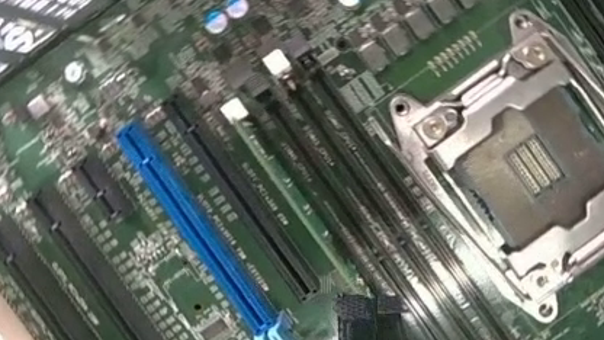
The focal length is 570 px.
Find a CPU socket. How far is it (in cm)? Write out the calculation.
Location: (543, 176)
Opposite edges: (472, 75), (603, 257)
Size in pixels = sqrt((603 - 472)^2 + (257 - 75)^2) = 224 px
Actual size: about 8.4 cm
Depth = focal length * actual size / size in pixels = 570 * 8.4 / 224 = 21.4 cm
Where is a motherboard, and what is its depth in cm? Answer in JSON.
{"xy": [434, 82], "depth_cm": 21.9}
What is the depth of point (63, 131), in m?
0.219
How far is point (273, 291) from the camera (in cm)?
21.9
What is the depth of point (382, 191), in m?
0.218
